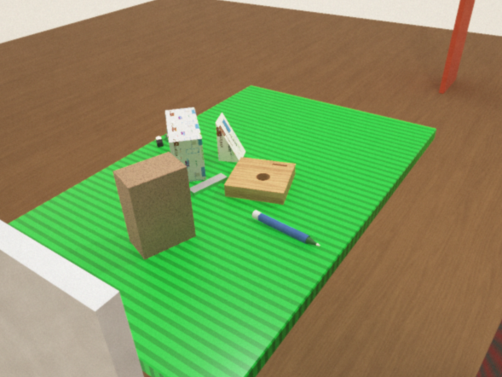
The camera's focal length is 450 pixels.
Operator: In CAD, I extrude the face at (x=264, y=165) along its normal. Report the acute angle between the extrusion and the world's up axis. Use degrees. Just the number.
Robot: 0
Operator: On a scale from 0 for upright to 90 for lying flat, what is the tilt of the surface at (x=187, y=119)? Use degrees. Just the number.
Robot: 90
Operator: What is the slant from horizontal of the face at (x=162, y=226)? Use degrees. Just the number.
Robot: 90
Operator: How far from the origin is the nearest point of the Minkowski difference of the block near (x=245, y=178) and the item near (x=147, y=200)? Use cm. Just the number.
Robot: 10.8
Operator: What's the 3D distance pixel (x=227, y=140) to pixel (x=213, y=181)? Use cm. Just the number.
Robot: 10.8
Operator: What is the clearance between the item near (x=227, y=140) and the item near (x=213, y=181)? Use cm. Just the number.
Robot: 6.1
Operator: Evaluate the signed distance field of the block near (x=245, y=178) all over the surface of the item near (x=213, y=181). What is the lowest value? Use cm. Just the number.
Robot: 1.4
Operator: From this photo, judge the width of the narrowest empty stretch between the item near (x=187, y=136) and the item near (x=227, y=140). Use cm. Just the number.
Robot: 3.6
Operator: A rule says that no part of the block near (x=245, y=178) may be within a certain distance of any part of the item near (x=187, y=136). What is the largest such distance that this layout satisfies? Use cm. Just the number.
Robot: 5.7
